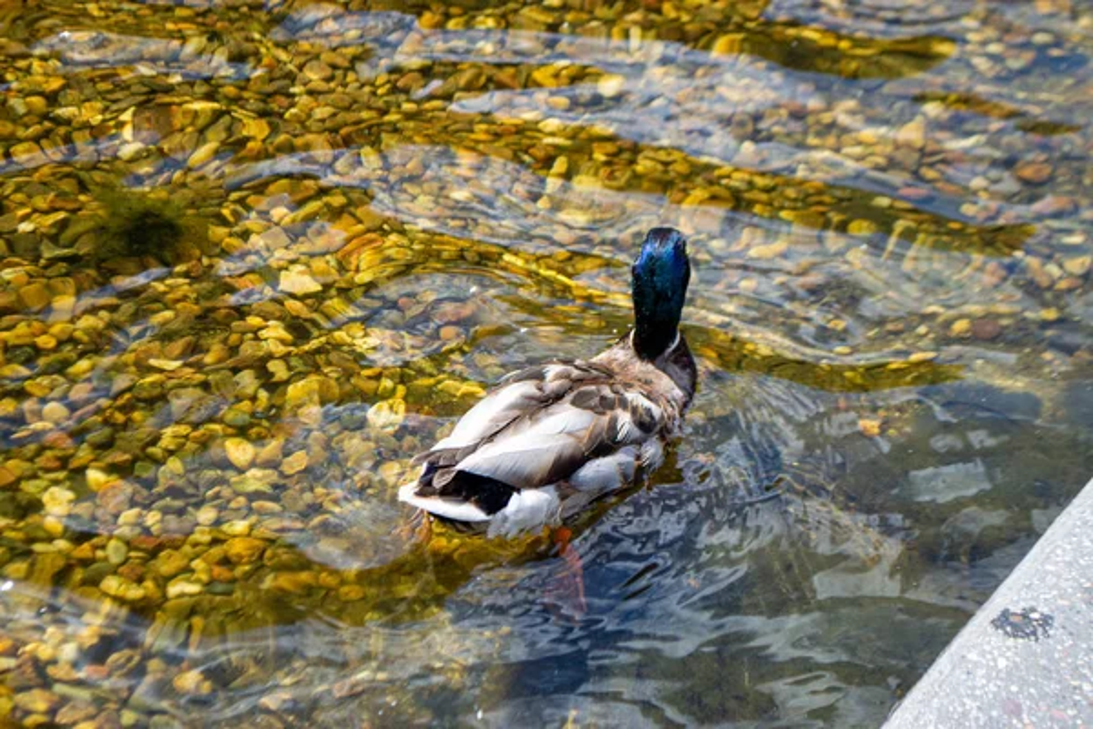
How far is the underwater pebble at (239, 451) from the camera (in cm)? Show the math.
Edge pixels: (224, 451), (256, 451)
Physical size ≈ 13.3 cm
Size in pixels = 256 - 224 = 32 px
Focal length ≈ 1150 px
Depth = focal length * physical size / size in pixels = 1150 * 13.3 / 32 = 478.0 cm
